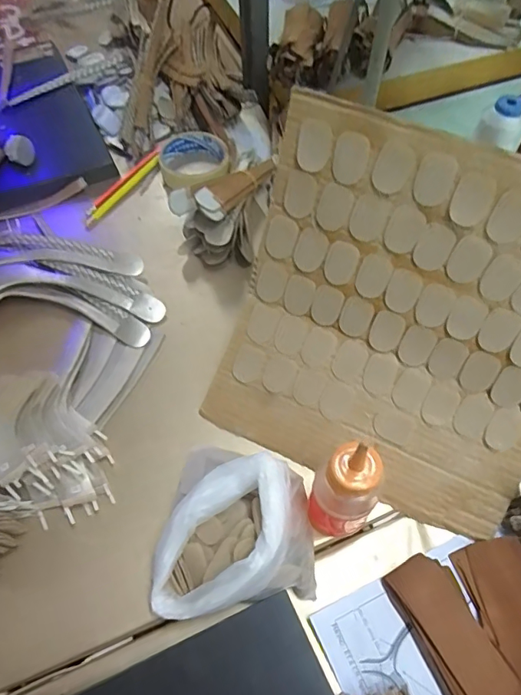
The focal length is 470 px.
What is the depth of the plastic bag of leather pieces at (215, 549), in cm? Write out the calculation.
Edges: (206, 448), (206, 615)
True size ~ 13.3 cm
Size in pixels = 615 - 448 = 167 px
Distance from the camera = focal length * true size / size in pixels = 470 * 13.3 / 167 = 37.4 cm
